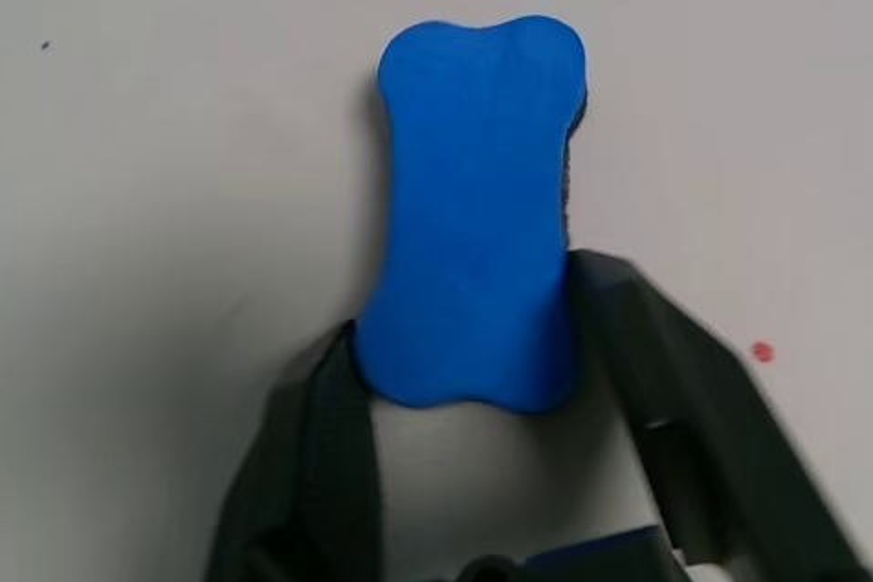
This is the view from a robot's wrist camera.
the small bright blue pinched-middle eraser depth (from camera) - 0.133 metres
estimated width of the small bright blue pinched-middle eraser - 0.032 metres
the small bright blue pinched-middle eraser measured length - 0.071 metres
